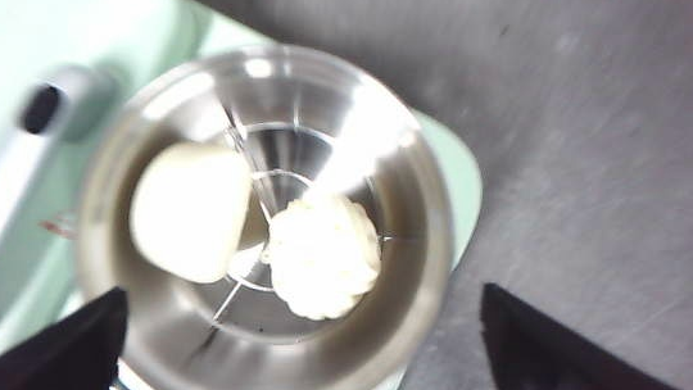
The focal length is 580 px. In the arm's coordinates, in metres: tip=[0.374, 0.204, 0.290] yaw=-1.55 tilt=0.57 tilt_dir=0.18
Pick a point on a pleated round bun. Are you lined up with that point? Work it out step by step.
Pleated round bun: at (325, 257)
Where the gripper would land: (332, 291)
Offset right in the image ≈ -0.003 m
Offset up in the image ≈ 0.014 m
Image right, in the arm's axes = (cos(yaw), sin(yaw)) = (cos(-1.55), sin(-1.55)) = (0.021, -1.000)
Image up, in the arm's axes = (-sin(yaw), cos(yaw)) = (1.000, 0.021)
Move = offset right × image right + offset up × image up = -0.003 × (0.021, -1.000) + 0.014 × (1.000, 0.021) = (0.014, 0.003) m
Goal = tip + move = (0.374, 0.204) + (0.014, 0.003) = (0.388, 0.207) m
Length of the move = √(0.014² + 0.003²) = 0.014 m
Lined up (within 0.02 m)? 0.014 < 0.02, so yes
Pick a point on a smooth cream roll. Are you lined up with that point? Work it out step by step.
Smooth cream roll: at (190, 212)
Where the gripper would land: (332, 291)
Offset right in the image ≈ -0.062 m
Offset up in the image ≈ 0.033 m
Image right, in the arm's axes = (cos(yaw), sin(yaw)) = (cos(-1.55), sin(-1.55)) = (0.021, -1.000)
Image up, in the arm's axes = (-sin(yaw), cos(yaw)) = (1.000, 0.021)
Move = offset right × image right + offset up × image up = -0.062 × (0.021, -1.000) + 0.033 × (1.000, 0.021) = (0.032, 0.063) m
Goal = tip + move = (0.374, 0.204) + (0.032, 0.063) = (0.406, 0.267) m
Length of the move = √(0.032² + 0.063²) = 0.071 m
Lined up (within 0.02 m)? 0.071 ≥ 0.02, so no
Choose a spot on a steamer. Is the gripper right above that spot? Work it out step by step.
Steamer: at (268, 239)
Where the gripper would land: (332, 291)
Offset right in the image ≈ -0.032 m
Offset up in the image ≈ 0.024 m
Image right, in the arm's axes = (cos(yaw), sin(yaw)) = (cos(-1.55), sin(-1.55)) = (0.021, -1.000)
Image up, in the arm's axes = (-sin(yaw), cos(yaw)) = (1.000, 0.021)
Move = offset right × image right + offset up × image up = -0.032 × (0.021, -1.000) + 0.024 × (1.000, 0.021) = (0.023, 0.033) m
Goal = tip + move = (0.374, 0.204) + (0.023, 0.033) = (0.397, 0.237) m
Length of the move = √(0.023² + 0.033²) = 0.040 m
Lined up (within 0.02 m)? 0.040 ≥ 0.02, so no
